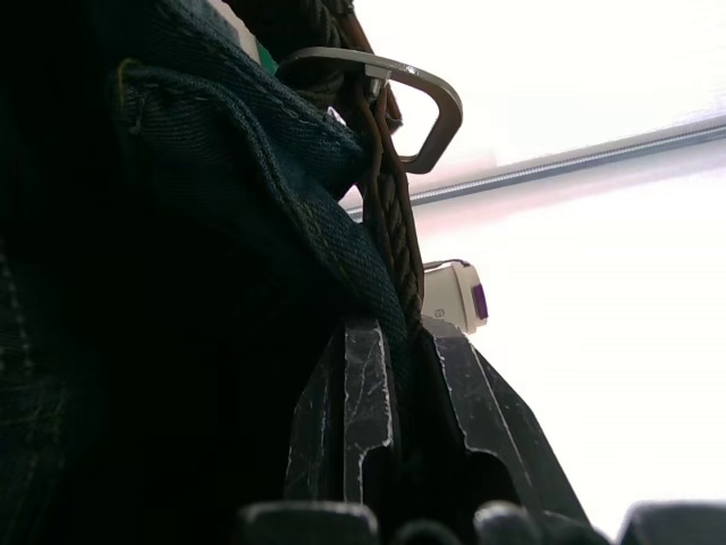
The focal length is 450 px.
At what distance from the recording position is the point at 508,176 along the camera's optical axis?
0.824 metres

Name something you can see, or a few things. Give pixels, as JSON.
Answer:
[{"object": "silver buckle", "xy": [423, 100]}]

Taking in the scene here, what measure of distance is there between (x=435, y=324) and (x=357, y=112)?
4.9 centimetres

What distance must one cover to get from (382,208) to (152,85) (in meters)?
0.049

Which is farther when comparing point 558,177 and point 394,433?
point 558,177

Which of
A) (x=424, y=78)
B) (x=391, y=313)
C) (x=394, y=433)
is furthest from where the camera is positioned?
(x=424, y=78)

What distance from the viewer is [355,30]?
0.104m

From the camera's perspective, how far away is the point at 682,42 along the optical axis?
73.1 cm

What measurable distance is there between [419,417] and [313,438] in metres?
0.022

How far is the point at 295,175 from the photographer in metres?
0.086

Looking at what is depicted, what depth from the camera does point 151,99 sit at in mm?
81

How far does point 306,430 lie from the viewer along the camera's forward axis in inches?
2.48

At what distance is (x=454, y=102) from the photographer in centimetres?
11.8

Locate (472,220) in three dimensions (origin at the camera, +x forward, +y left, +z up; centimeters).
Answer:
(82.7, -20.3, 9.1)

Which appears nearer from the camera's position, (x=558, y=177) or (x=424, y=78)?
(x=424, y=78)

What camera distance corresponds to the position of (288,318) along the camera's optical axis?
10.5cm

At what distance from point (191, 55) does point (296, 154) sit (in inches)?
1.02

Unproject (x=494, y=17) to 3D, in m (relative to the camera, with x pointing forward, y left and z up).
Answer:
(0.766, -0.227, 0.437)
